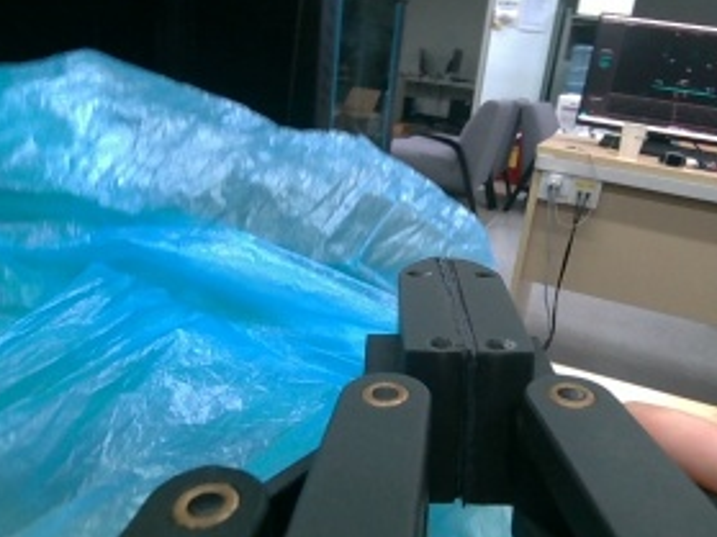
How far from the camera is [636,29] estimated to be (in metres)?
1.760

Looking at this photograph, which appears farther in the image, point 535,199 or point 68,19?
point 535,199

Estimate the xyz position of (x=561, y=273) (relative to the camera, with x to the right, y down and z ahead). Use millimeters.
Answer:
(619, 16, 1657)

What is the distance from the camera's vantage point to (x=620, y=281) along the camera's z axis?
5.302 feet

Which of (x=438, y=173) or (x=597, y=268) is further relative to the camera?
(x=438, y=173)

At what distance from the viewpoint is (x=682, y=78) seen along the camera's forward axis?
5.792 ft

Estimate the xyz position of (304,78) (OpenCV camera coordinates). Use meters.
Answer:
(-0.139, -0.499, 1.480)

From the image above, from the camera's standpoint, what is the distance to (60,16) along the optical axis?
4.051 feet

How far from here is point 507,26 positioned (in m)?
4.872

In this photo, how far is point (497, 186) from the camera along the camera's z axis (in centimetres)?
450.5

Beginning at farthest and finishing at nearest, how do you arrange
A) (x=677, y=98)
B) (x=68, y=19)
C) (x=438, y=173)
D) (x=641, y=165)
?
(x=438, y=173)
(x=677, y=98)
(x=641, y=165)
(x=68, y=19)

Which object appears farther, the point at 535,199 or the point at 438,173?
the point at 438,173

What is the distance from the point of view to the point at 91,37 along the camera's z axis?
1309mm

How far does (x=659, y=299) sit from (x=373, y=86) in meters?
1.136

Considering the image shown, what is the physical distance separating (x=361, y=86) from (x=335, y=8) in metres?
0.299

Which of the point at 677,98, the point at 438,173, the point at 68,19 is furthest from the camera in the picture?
the point at 438,173

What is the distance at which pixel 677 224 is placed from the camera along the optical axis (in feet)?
4.926

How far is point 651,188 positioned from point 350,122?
0.922 meters

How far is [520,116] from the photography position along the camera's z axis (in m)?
3.882

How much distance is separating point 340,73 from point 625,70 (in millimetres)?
960

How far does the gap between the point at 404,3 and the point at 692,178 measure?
3.665ft

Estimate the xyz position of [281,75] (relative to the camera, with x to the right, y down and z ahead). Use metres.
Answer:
(-0.192, -0.488, 1.430)

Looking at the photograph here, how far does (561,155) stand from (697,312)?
0.607 meters
